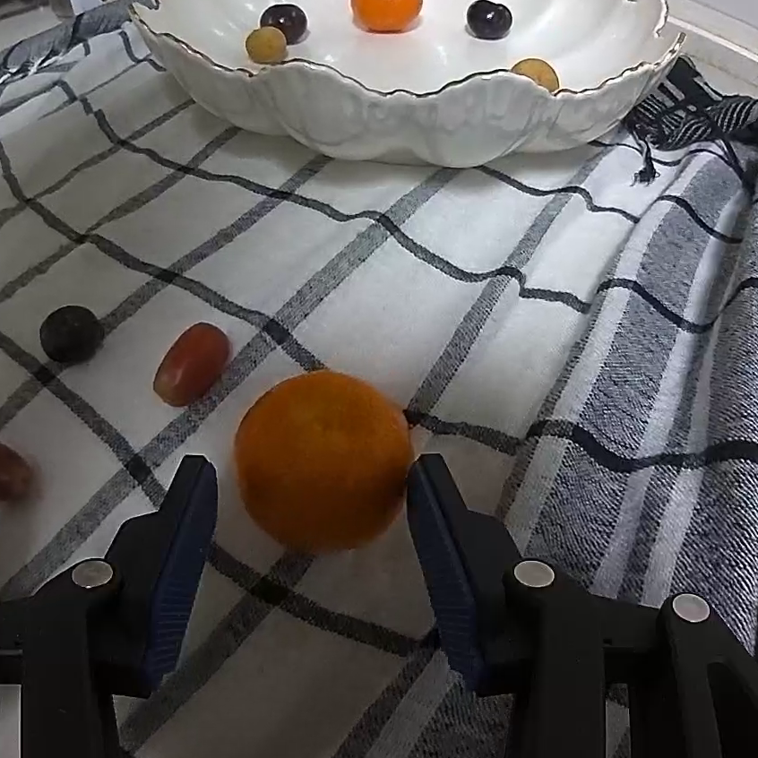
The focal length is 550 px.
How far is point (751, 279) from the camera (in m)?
0.13
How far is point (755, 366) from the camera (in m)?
0.11
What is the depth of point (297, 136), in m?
0.21
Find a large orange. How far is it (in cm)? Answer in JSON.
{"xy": [323, 461], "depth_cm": 11.8}
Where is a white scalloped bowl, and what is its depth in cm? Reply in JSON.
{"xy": [394, 125], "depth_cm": 17.9}
